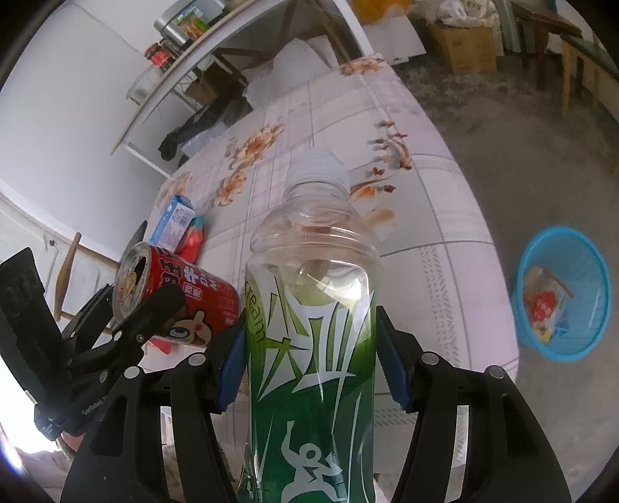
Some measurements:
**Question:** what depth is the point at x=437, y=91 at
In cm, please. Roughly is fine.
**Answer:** Around 83 centimeters.

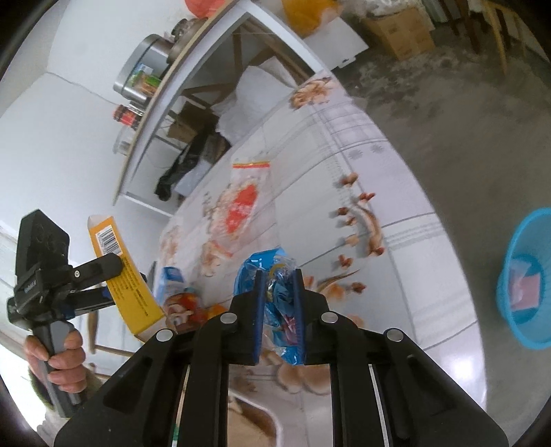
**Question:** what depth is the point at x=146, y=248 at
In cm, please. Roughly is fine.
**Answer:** Around 141 centimeters.

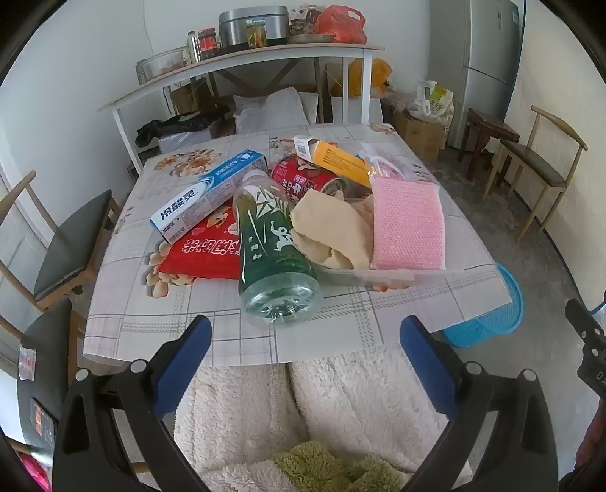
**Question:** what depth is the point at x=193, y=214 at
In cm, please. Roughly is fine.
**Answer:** Around 31 centimeters.

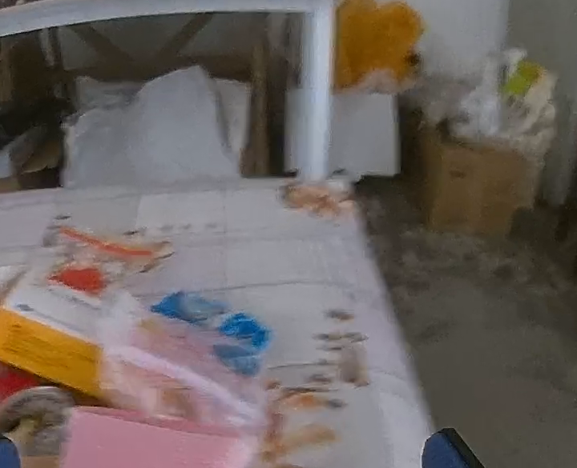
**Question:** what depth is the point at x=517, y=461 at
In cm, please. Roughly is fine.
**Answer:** Around 80 centimeters.

